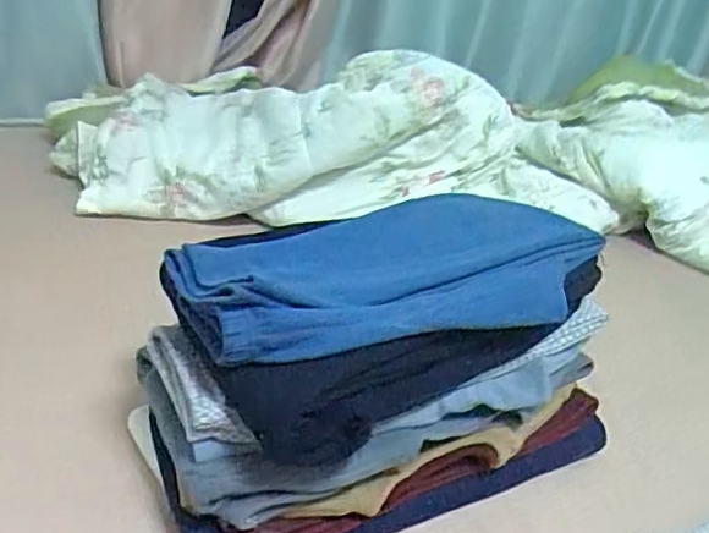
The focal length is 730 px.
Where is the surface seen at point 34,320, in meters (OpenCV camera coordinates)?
(-0.546, 0.093, 1.245)

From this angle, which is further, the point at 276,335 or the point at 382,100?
the point at 382,100

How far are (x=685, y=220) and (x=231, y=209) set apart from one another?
657 millimetres

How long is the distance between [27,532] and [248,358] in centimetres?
98.8

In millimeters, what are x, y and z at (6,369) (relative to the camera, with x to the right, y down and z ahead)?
(-607, 180, 1272)

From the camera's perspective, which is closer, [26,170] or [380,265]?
[380,265]

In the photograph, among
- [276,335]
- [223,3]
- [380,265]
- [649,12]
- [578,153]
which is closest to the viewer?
[276,335]

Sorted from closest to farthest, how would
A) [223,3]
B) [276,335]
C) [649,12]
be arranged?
[276,335], [223,3], [649,12]

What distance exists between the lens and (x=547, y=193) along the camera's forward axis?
1078 mm

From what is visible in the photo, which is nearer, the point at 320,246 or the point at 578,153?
the point at 320,246

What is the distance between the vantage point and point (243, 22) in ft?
4.190

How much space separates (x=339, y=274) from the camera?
0.568 metres

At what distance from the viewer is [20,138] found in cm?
123.8

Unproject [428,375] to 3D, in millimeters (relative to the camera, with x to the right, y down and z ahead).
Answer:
(58, 85, 567)

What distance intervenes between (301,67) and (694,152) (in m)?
0.696

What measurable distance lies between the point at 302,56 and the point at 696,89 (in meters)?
0.705

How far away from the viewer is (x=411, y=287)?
570mm

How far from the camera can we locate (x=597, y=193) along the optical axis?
111.3 centimetres

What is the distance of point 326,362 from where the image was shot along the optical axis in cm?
52.4

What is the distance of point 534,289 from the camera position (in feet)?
1.943

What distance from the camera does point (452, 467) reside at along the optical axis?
621 millimetres

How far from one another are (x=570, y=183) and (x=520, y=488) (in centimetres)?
58.0

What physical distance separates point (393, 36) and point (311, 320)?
1096 mm
